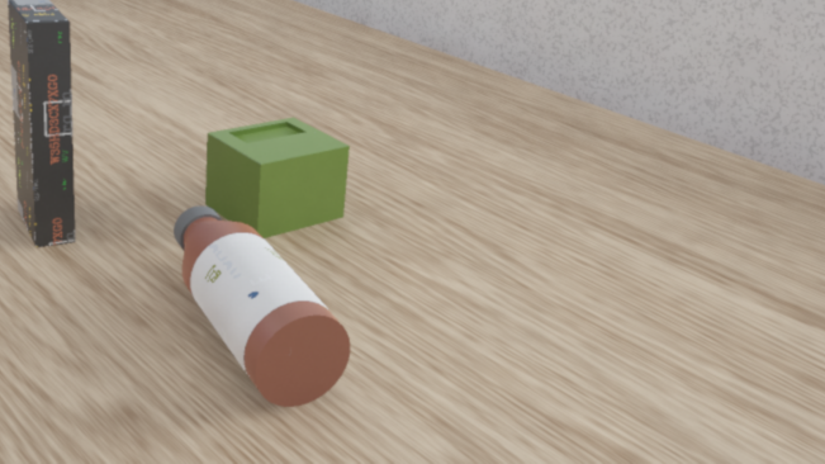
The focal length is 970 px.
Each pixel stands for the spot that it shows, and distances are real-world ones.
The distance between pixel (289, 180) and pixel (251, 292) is 171 millimeters.
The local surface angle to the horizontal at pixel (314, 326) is 90 deg.
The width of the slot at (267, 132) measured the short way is 25 millimeters.
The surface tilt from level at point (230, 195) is 90 deg.
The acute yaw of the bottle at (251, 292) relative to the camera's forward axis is 34 deg.
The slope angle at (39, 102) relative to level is 90 deg.
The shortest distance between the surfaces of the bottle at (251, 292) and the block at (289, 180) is 40 millimeters.
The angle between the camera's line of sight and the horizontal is 25 deg.
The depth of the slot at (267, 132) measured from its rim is 4 millimeters.
